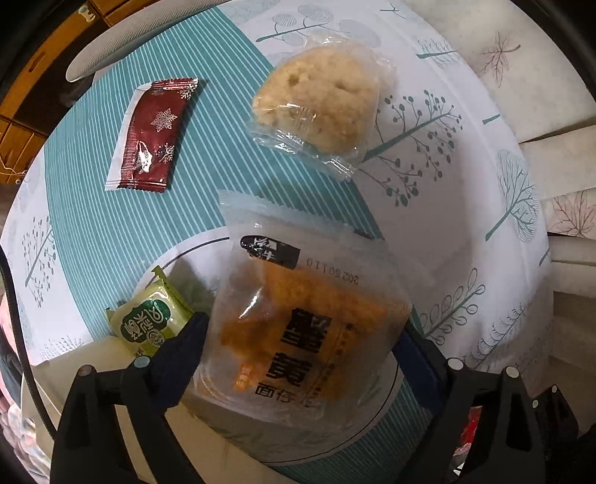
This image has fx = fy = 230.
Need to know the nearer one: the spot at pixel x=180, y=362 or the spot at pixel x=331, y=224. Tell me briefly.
The spot at pixel x=180, y=362, I think.
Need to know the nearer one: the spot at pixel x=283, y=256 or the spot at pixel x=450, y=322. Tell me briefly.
The spot at pixel x=283, y=256, I think.
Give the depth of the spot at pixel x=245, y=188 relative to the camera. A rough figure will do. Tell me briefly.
Close to 4 in.
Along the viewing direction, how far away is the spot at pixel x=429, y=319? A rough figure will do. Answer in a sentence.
It's roughly 4 in from the lens.
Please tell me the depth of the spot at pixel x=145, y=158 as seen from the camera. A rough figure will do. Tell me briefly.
Estimated at 4 in.
